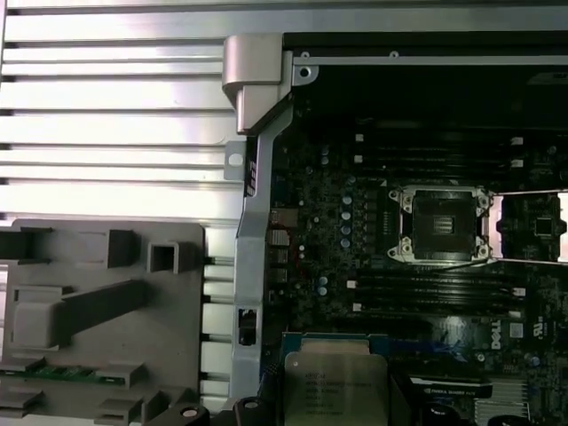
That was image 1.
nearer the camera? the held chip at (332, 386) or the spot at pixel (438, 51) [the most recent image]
the held chip at (332, 386)
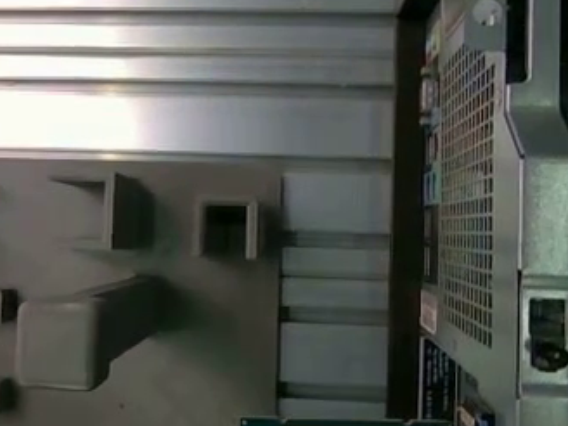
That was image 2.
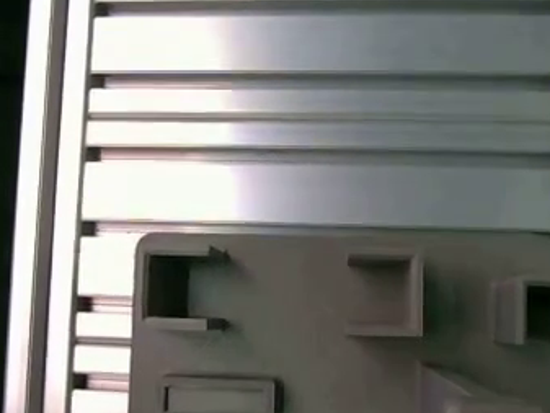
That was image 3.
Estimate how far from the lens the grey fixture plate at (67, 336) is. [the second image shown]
221 millimetres
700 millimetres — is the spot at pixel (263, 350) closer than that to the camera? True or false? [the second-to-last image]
true
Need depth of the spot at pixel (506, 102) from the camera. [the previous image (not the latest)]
211 millimetres
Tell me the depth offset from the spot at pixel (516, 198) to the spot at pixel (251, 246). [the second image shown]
124 millimetres
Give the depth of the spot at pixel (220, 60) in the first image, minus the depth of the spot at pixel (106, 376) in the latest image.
50 millimetres
